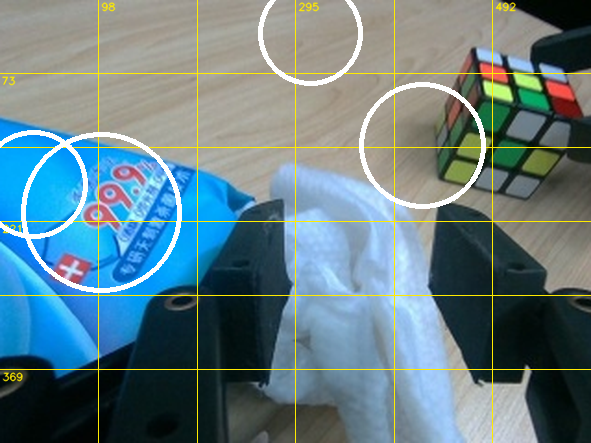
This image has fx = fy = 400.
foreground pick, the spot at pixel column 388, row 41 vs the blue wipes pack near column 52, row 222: the blue wipes pack near column 52, row 222
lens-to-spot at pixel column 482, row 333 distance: 75 millimetres
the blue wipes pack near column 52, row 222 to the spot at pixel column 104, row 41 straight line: 227 millimetres
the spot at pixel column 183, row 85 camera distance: 257 millimetres
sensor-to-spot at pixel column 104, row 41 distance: 279 millimetres
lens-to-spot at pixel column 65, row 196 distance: 106 millimetres
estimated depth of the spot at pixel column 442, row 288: 93 millimetres
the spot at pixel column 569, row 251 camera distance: 204 millimetres
